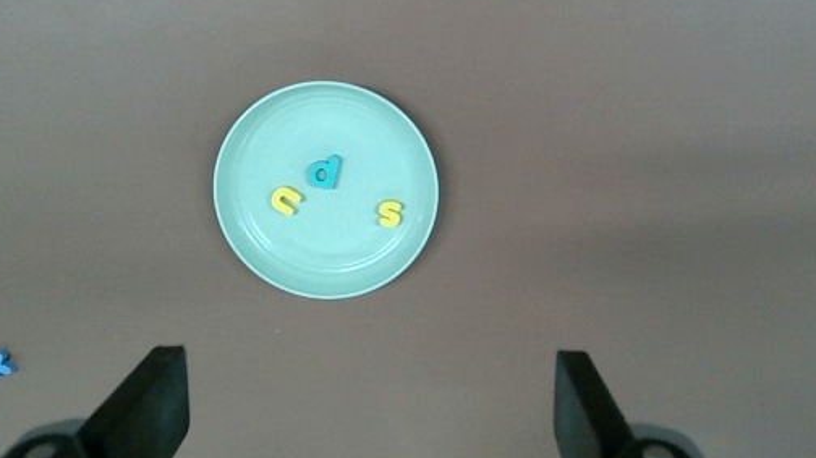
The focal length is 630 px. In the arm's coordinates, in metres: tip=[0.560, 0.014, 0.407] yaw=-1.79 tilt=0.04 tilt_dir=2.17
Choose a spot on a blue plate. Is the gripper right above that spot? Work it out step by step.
Blue plate: pixel (326, 141)
Spot straight below the gripper: (413, 140)
Offset right in the image ≈ -0.079 m
Offset up in the image ≈ -0.001 m
Image right, in the arm's axes = (cos(yaw), sin(yaw)) = (cos(-1.79), sin(-1.79)) = (-0.217, -0.976)
Image up, in the arm's axes = (-sin(yaw), cos(yaw)) = (0.976, -0.217)
Move = offset right × image right + offset up × image up = -0.079 × (-0.217, -0.976) + (-0.001) × (0.976, -0.217) = (0.016, 0.077) m
Target = tip + move = (0.560, 0.014) + (0.016, 0.077) = (0.576, 0.091) m
Length of the move = √(0.016² + 0.077²) = 0.079 m
Lined up (within 0.02 m)? 0.079 ≥ 0.02, so no
